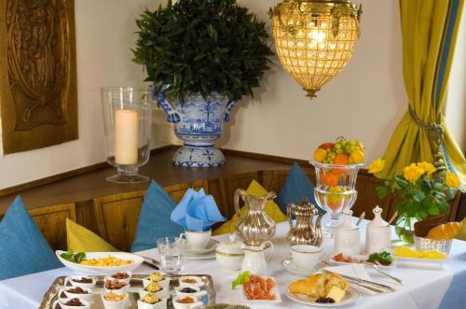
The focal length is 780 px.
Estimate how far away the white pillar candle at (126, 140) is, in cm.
353.9
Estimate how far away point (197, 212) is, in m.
2.758
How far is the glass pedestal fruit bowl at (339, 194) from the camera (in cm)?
290.4
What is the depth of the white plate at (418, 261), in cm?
258.0
